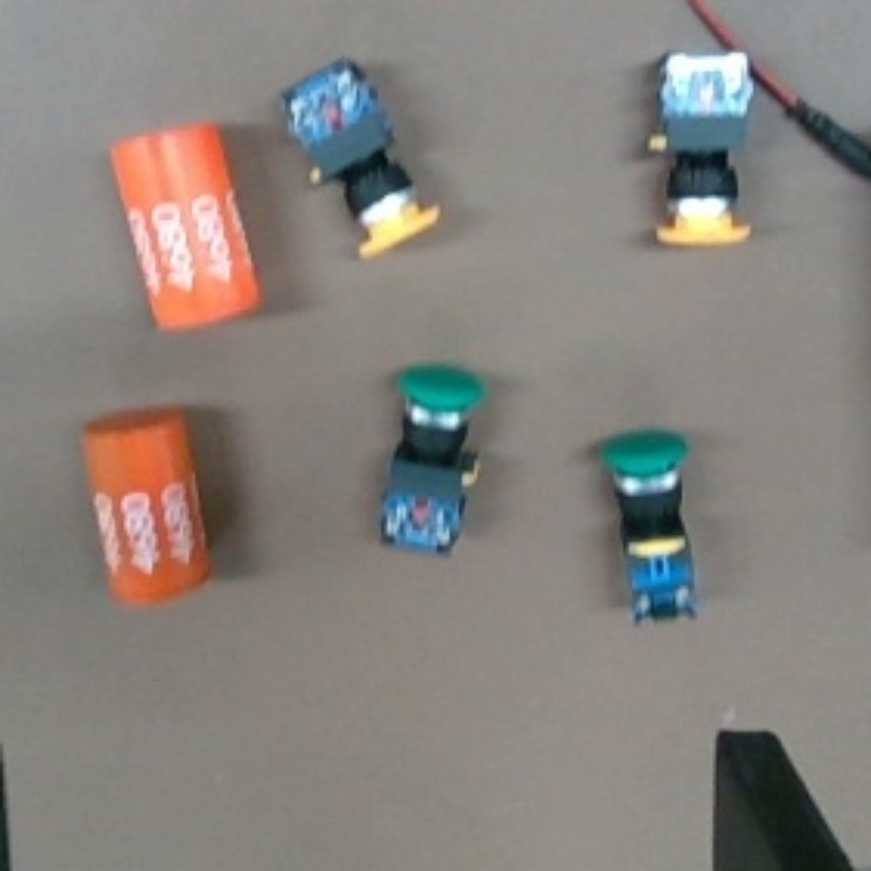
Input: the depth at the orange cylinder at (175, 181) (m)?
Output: 0.495 m
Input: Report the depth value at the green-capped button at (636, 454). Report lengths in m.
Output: 0.519 m
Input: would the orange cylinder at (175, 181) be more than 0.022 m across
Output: yes
